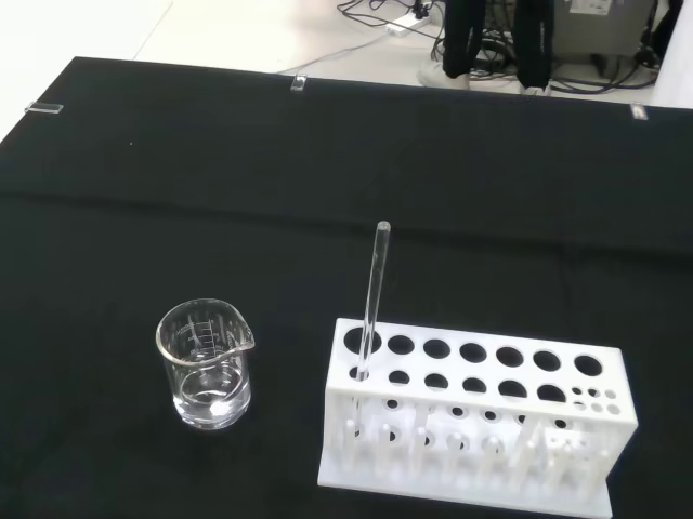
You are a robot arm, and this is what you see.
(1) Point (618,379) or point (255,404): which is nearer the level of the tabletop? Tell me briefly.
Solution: It's point (255,404).
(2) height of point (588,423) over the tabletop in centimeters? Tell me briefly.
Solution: Its height is 8.2 centimeters.
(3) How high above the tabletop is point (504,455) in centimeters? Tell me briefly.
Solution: It's 2.8 centimeters up.
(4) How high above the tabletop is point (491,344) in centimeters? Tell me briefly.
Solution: It's 8.7 centimeters up.
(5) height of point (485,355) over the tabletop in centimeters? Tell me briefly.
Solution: It's 8.5 centimeters up.
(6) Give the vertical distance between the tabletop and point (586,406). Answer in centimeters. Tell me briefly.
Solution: Its height is 8.6 centimeters.
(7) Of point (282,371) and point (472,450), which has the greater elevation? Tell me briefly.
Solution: Point (472,450) is higher.
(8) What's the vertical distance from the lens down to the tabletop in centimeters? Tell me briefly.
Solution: It's 49.6 centimeters up.
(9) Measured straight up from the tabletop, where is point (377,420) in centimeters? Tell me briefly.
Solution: It's 3.1 centimeters up.
